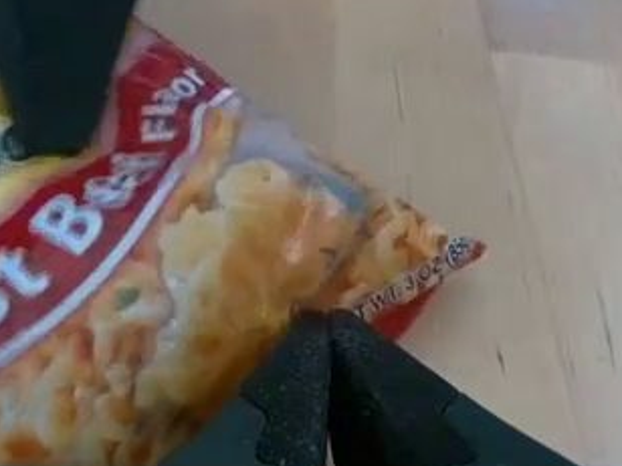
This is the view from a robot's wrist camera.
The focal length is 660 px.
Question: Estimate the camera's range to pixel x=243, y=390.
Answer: 3.0 inches.

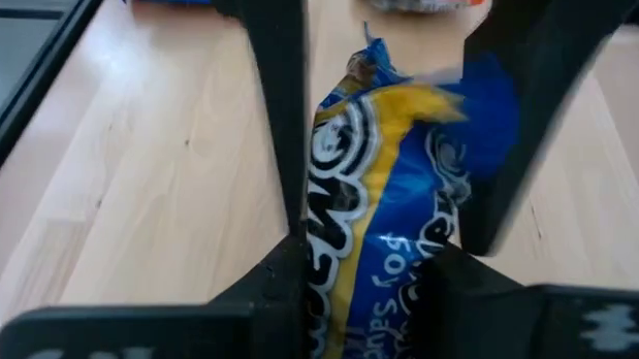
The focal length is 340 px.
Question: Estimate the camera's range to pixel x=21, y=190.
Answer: 9.5 inches.

